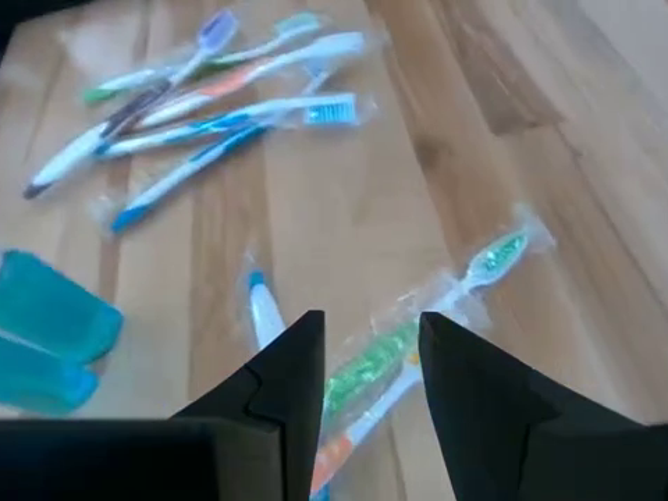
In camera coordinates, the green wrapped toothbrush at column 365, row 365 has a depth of 19.8 cm.
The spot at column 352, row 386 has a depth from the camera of 19.5 cm.
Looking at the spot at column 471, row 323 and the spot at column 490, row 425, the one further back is the spot at column 471, row 323.
